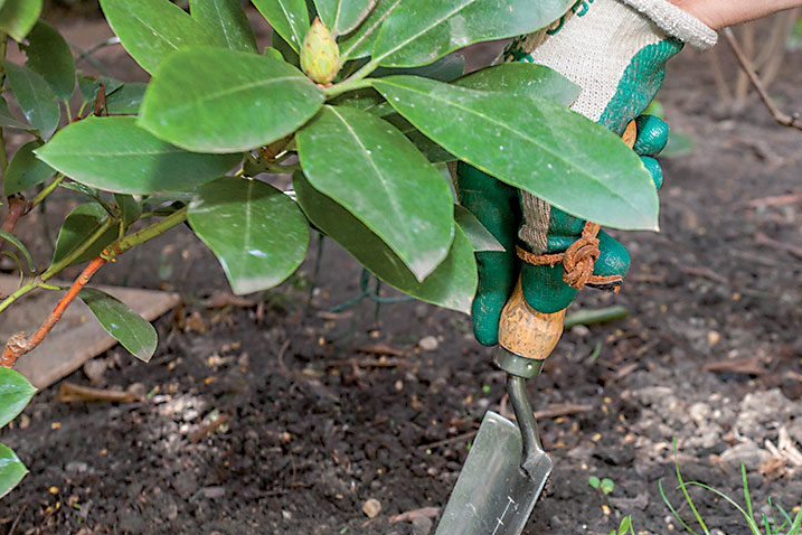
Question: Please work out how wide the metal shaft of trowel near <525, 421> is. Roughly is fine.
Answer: 1 cm

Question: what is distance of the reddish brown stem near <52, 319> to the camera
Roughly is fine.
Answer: 72 cm

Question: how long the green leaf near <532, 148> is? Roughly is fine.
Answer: 14 cm

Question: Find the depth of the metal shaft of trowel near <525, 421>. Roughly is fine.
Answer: 82 cm

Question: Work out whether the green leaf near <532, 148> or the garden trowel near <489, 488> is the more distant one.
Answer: The garden trowel

